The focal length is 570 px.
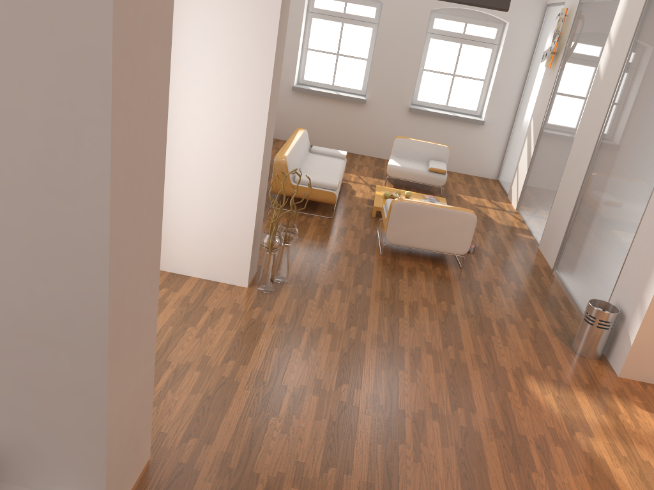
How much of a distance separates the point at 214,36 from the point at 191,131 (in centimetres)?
75

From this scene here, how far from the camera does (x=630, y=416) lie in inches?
161

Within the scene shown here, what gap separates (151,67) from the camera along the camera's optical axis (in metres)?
2.09

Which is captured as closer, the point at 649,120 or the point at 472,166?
the point at 649,120

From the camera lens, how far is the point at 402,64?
979cm

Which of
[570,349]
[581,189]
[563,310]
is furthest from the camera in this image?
[581,189]

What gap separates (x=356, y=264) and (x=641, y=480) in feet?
10.2

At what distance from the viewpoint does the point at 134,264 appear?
2.29 metres

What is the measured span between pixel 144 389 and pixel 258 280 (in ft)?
7.56

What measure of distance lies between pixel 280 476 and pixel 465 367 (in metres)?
1.87

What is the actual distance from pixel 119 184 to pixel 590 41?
662 centimetres

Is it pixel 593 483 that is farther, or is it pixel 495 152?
pixel 495 152

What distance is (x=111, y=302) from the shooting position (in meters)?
2.14

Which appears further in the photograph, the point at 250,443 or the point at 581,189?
the point at 581,189

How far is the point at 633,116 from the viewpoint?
5271mm

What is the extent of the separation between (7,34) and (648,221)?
4.59 metres

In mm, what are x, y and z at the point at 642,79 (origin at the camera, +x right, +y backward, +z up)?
(2920, -5236, 1532)

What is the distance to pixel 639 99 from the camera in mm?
5222

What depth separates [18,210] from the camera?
2.02m

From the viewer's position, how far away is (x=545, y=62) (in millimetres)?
8679

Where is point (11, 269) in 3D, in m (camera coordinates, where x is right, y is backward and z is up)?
(-1.17, -2.11, -0.09)

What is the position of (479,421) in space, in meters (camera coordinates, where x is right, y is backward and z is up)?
(1.01, -3.77, -1.18)

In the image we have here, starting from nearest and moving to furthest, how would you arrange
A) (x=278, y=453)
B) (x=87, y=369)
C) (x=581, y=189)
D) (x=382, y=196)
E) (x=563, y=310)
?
(x=87, y=369), (x=278, y=453), (x=563, y=310), (x=581, y=189), (x=382, y=196)
